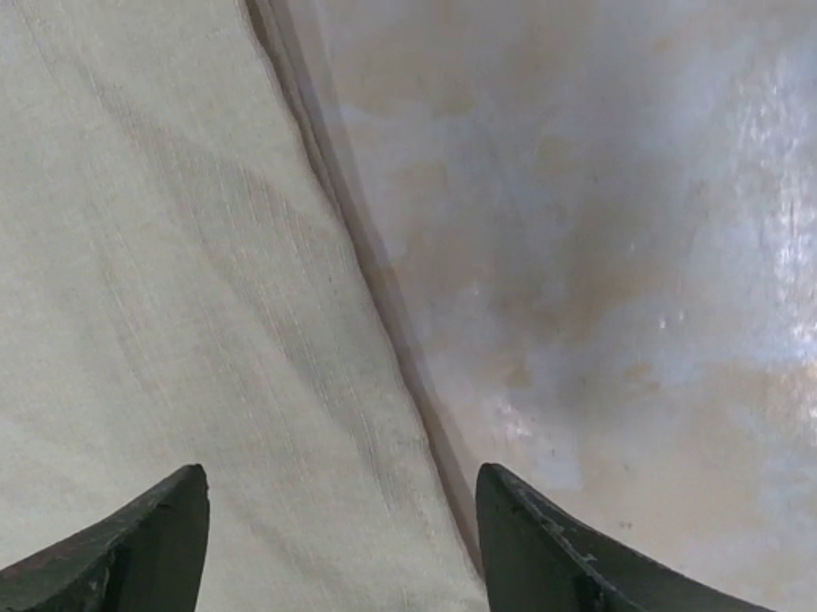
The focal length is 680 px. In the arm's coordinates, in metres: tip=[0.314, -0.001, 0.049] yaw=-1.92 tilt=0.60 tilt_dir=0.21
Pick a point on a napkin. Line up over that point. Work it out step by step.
Napkin: pixel (38, 300)
Going straight down, the gripper lands at: (390, 415)
Offset right in the picture ~ -0.111 m
Offset up in the picture ~ 0.022 m
Picture right, in the arm's axes = (cos(yaw), sin(yaw)) = (cos(-1.92), sin(-1.92)) = (-0.342, -0.940)
Picture up, in the arm's axes = (-sin(yaw), cos(yaw)) = (0.940, -0.342)
Move = offset right * picture right + offset up * picture up = -0.111 * (-0.342, -0.940) + 0.022 * (0.940, -0.342) = (0.059, 0.097) m
Goal = tip + move = (0.314, -0.001) + (0.059, 0.097) = (0.373, 0.096) m
Length of the move = sqrt(0.059**2 + 0.097**2) = 0.114 m
Lined up before the move (within 0.02 m)? 0.114 >= 0.02, so no
